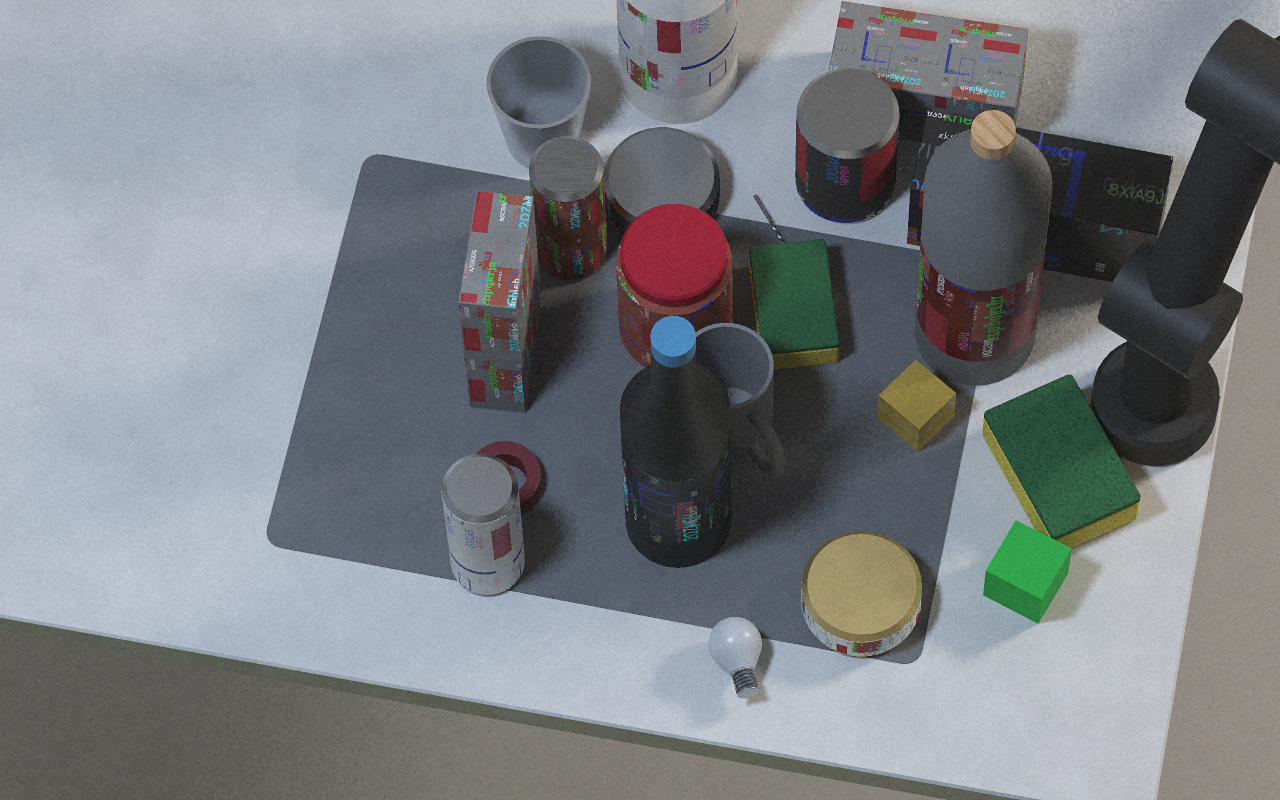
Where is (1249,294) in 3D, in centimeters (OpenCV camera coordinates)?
(55.6, -9.6, 480.1)

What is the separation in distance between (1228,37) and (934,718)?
1.784 ft

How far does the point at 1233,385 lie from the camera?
15.624 ft

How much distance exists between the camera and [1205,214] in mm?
3550

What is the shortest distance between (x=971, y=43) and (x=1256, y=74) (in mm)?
408

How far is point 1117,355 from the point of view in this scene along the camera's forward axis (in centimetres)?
377.9

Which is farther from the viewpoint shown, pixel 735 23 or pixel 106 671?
pixel 106 671

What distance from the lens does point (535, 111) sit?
3.91 m

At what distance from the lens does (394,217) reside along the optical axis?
3.88 metres

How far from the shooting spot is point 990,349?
3755 millimetres

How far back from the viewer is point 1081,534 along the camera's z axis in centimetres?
373.7

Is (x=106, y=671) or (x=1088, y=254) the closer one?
(x=1088, y=254)

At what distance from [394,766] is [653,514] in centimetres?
100.0

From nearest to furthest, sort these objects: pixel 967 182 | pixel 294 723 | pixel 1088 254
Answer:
pixel 967 182 < pixel 1088 254 < pixel 294 723

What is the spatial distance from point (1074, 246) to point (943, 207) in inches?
9.12

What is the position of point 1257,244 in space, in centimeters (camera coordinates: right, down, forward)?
(56.6, -14.3, 482.2)

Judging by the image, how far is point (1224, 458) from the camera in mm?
4732
